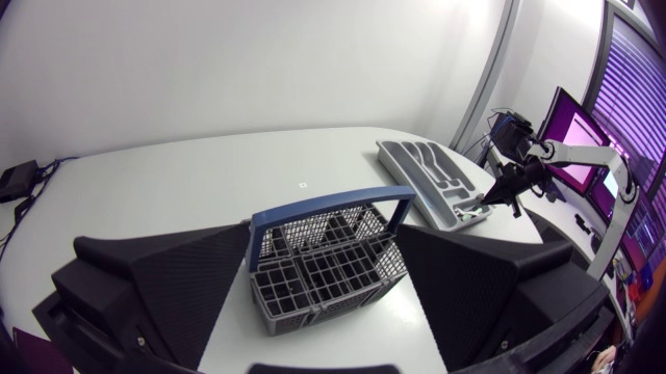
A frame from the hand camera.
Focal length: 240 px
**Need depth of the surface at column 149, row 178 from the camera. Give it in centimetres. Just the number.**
47.1

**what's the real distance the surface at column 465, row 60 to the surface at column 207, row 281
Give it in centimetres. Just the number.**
133.3

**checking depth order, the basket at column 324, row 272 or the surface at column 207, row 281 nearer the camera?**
surface at column 207, row 281

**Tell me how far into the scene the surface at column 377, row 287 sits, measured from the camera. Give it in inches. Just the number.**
10.8

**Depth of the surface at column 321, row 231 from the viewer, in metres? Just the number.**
0.332

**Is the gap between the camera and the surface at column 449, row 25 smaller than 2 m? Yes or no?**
Yes

